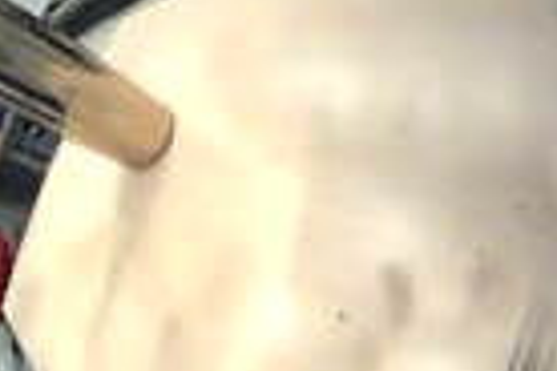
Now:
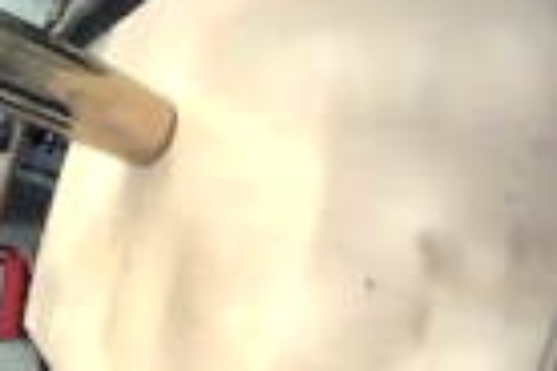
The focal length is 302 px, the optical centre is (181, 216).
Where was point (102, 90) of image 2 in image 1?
[100, 90]
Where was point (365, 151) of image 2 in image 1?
[355, 183]
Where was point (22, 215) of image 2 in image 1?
[7, 194]
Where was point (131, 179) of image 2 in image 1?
[122, 182]
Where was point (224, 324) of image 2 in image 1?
[201, 334]
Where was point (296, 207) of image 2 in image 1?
[282, 230]
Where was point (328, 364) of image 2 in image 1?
out of view
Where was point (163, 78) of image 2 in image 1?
[163, 85]
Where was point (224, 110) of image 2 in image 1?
[221, 123]
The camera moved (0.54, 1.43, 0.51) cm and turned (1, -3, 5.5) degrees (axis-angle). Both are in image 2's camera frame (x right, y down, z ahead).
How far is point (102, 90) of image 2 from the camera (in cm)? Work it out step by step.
In image 1: (100, 90)
Lens distortion: too large to triangulate
Estimated depth: about 30.9 cm
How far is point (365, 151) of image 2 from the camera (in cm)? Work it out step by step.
In image 1: (355, 183)
Lens distortion: too large to triangulate
Estimated depth: about 20.3 cm
